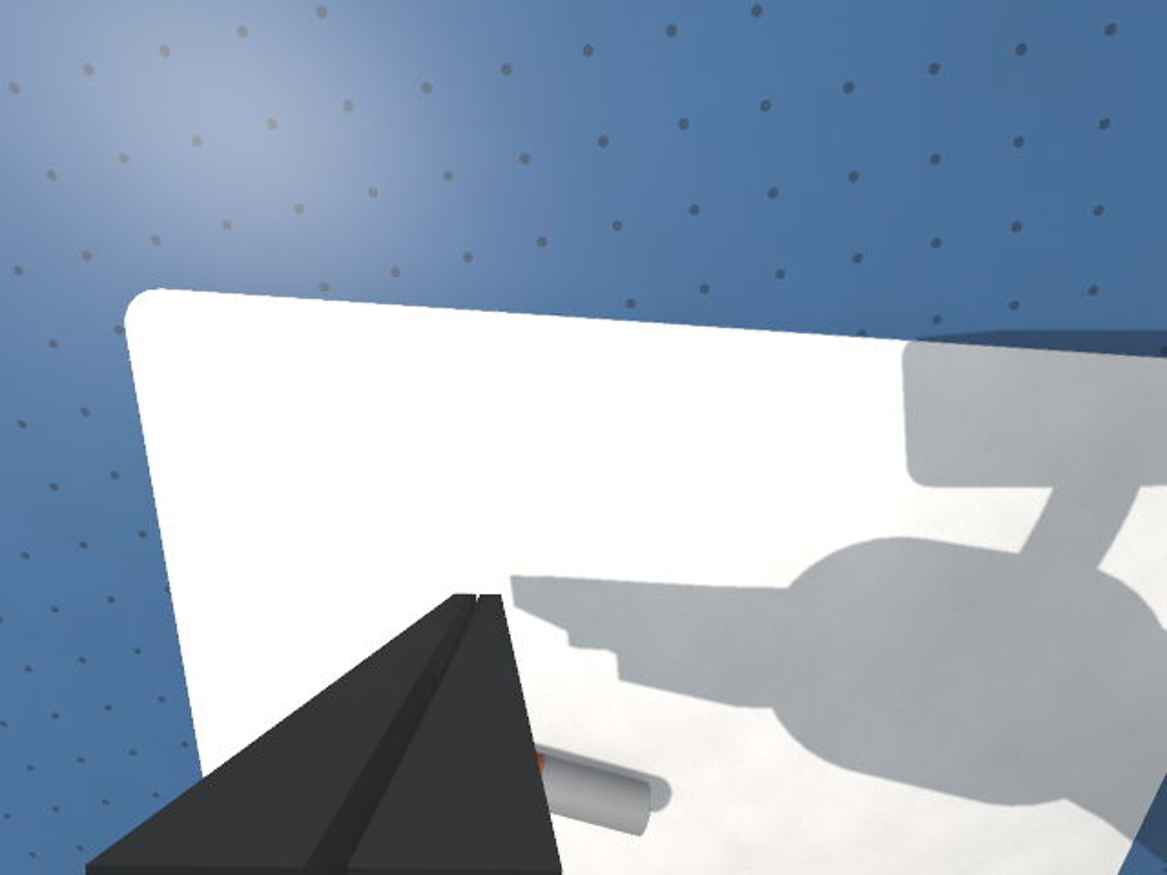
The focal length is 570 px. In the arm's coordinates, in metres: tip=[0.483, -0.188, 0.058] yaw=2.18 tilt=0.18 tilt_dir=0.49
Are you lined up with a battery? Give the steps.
Battery: at (595, 795)
Spot straight below the gripper: (490, 573)
Gap right in the image ≈ 0.031 m
Gap up in the image ≈ -0.064 m
Image right, in the arm's axes = (cos(yaw), sin(yaw)) = (cos(2.18), sin(2.18)) = (-0.572, 0.820)
Image up, in the arm's axes = (-sin(yaw), cos(yaw)) = (-0.820, -0.572)
Move = gap right × image right + gap up × image up = 0.031 × (-0.572, 0.820) + (-0.064) × (-0.820, -0.572) = (0.035, 0.062) m
Target = tip + move = (0.483, -0.188) + (0.035, 0.062) = (0.518, -0.126) m
Length of the move = √(0.035² + 0.062²) = 0.071 m
Lined up (within 0.02 m)? 0.071 ≥ 0.02, so no
